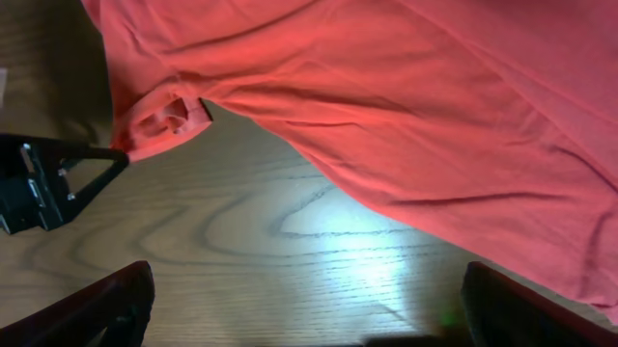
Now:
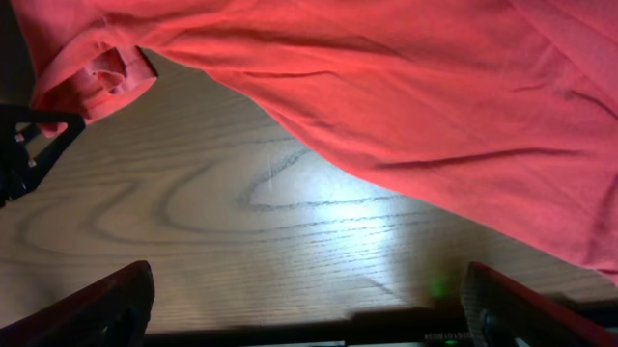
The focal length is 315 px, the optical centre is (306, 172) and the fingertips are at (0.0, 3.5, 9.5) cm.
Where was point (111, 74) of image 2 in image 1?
[176, 118]
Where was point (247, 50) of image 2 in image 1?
[289, 104]
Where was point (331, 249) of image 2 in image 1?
[350, 276]
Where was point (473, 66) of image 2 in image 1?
[472, 124]
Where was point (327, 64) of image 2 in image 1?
[353, 117]
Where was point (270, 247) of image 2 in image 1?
[295, 271]
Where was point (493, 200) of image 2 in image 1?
[493, 236]
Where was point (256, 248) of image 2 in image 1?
[282, 271]
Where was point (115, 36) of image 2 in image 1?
[184, 89]
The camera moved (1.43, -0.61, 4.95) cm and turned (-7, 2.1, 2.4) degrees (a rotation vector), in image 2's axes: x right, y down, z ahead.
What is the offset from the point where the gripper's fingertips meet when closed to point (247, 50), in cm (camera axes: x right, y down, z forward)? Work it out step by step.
Match in image 1: (289, 104)
Lens distortion: small
With the camera's turn undone = (289, 104) rotated by (7, -2.1, -2.4) degrees = (273, 63)
Shift in x = 273 − 247 = 26 px
Pixels from centre = 273 − 306 = -33 px
Depth = (focal length × move right − pixels from centre × move ahead) / shift = (315 × 1.43 − (-33) × 4.95) / 26 = (450.45 − (-163.35)) / 26 = 613.8 / 26 = 23.6 cm
Right of the camera = (x − centre x) × depth / focal length = (247 − 306) × 23.6 / 315 = -4.4 cm
Down from the camera = (y − centre y) × depth / focal length = (50 − 172) × 23.6 / 315 = -9.1 cm
Offset = (right, down, depth) − fingertips = (-4.4, -9.1, 23.6) − (0.0, 3.5, 9.5) = (-4.4, -12.6, 14.1) cm
Would the fingertips close on that exact spot? no
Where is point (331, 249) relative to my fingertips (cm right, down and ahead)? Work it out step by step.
Match in image 1: (350, 276)
Lens distortion: small
With the camera's turn undone = (350, 276) rotated by (7, -2.1, -2.4) degrees = (340, 233)
Shift in y = 233 − 249 = -16 px
Pixels from centre = 233 − 172 = 61 px
Depth = (focal length × move down − pixels from centre × move ahead) / shift = (315 × (-0.61) − 61 × 4.95) / (-16) = (-192.15 − 301.95) / (-16) = -494.1 / (-16) = 30.9 cm
Right of the camera ≈ 2.5 cm
Down from the camera ≈ 7.7 cm
Offset = (right, down, depth) − fingertips = (2.5, 7.7, 30.9) − (0.0, 3.5, 9.5) = (2.5, 4.2, 21.4) cm
Would the fingertips close on that exact spot? no
